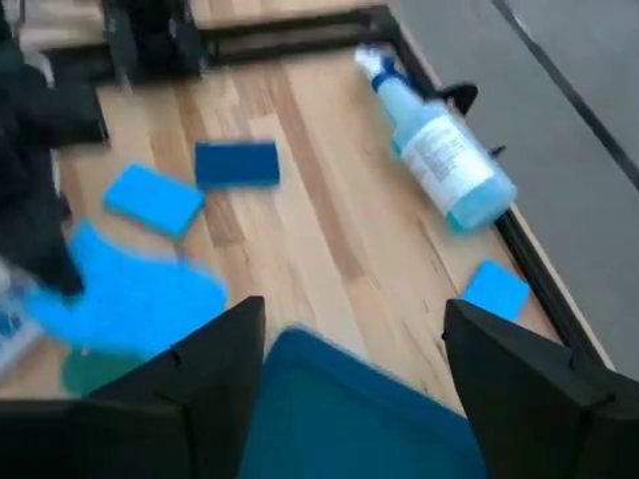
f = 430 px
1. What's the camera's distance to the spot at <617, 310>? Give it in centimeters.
~155.3 cm
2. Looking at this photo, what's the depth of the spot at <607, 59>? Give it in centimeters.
~225.2 cm
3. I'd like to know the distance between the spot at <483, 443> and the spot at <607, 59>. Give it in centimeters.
~279.1 cm
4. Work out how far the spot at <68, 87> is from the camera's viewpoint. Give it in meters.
~0.282 m
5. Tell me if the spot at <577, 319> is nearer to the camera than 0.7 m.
yep
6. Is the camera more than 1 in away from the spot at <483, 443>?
yep
